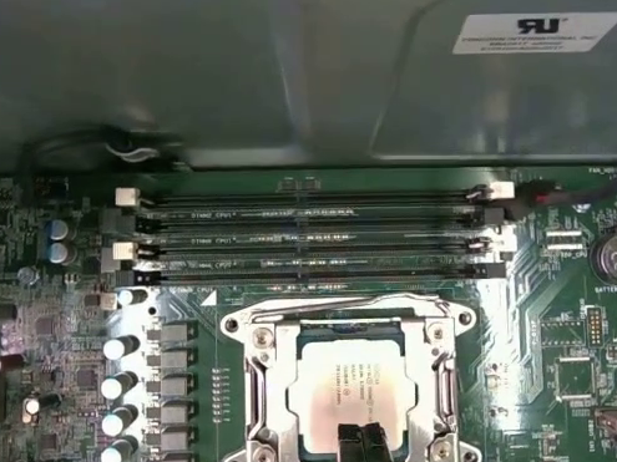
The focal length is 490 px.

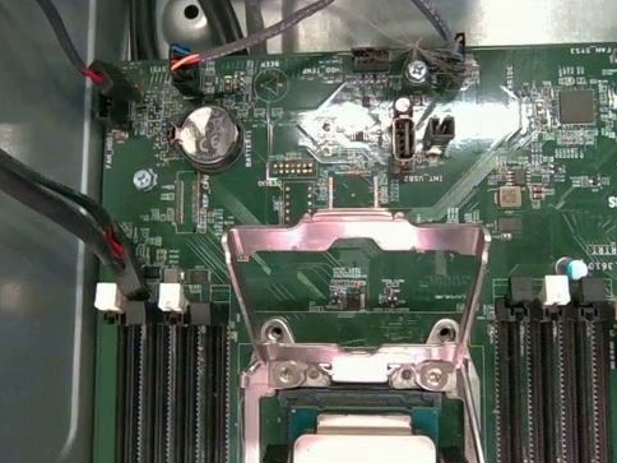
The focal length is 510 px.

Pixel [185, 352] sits 0.167 m from the camera.
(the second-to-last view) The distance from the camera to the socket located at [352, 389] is 0.187 m.
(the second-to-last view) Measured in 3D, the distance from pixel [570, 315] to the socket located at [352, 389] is 0.095 m.
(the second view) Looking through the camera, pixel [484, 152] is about 0.166 m away.
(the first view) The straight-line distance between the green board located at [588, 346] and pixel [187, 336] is 0.162 m.
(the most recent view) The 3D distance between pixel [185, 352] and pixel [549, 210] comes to 0.128 m.
